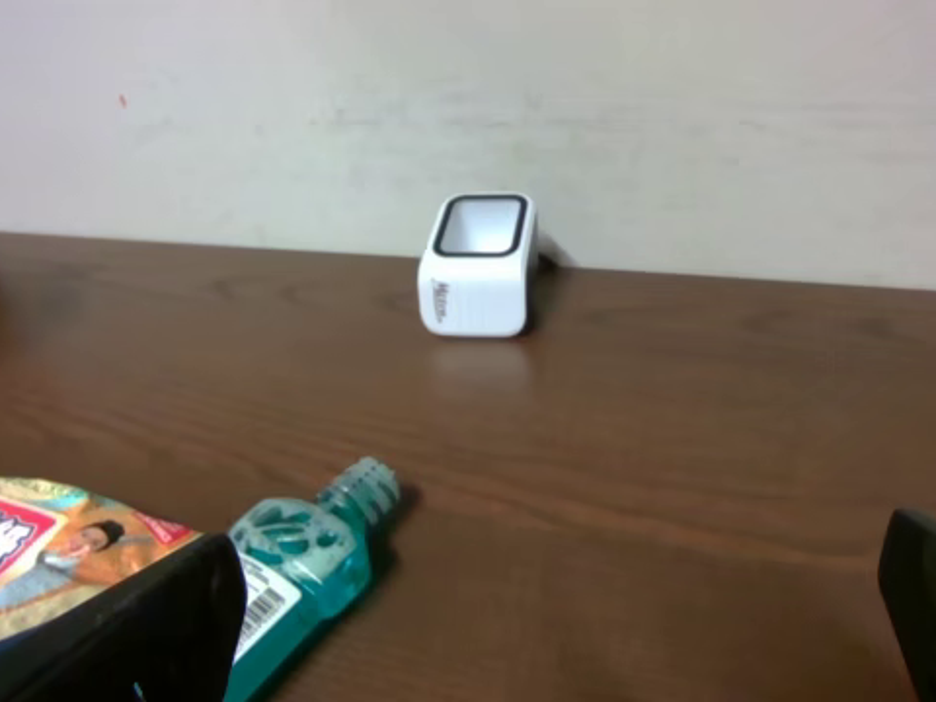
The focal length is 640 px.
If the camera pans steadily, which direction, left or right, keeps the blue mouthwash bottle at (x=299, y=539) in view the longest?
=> left
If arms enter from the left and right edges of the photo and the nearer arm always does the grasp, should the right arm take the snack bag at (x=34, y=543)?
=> no
